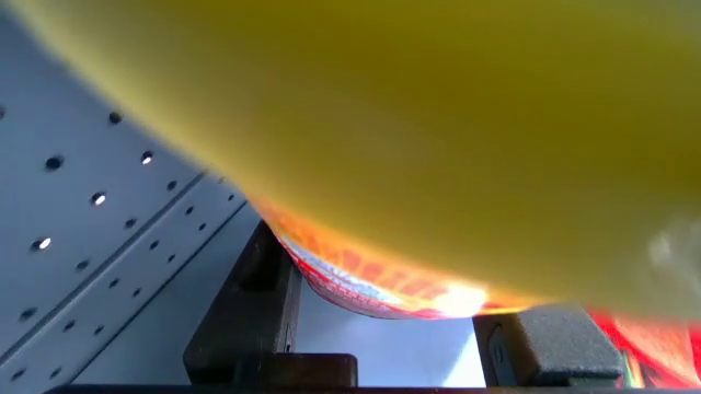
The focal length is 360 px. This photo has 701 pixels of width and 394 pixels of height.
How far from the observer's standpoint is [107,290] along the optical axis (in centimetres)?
17.5

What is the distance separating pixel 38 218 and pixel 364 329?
0.523 feet

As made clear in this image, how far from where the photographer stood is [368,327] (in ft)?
0.679

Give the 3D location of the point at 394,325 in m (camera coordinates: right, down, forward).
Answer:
(0.027, 0.073, 0.209)

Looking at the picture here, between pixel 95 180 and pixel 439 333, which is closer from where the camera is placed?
pixel 95 180

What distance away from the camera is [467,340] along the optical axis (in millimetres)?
207

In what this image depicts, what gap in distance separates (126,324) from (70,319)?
3.8 centimetres

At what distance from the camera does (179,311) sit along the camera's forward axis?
0.668 feet

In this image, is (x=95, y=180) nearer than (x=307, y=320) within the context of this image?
Yes

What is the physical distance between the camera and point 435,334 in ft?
0.681

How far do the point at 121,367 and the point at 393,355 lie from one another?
0.148 metres

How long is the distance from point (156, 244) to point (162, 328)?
5.0cm

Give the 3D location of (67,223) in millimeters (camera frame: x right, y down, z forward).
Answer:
(-110, 9, 138)

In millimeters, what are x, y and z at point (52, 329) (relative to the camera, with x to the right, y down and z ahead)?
(-134, 58, 159)

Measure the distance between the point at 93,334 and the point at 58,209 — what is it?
3.46 inches

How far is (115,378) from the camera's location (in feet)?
0.615

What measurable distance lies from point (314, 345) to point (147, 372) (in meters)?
0.090

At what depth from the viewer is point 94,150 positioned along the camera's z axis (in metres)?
0.131

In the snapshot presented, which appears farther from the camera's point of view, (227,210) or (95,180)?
(227,210)

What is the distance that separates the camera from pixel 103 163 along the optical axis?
5.37 inches

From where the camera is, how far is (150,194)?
16.5 cm
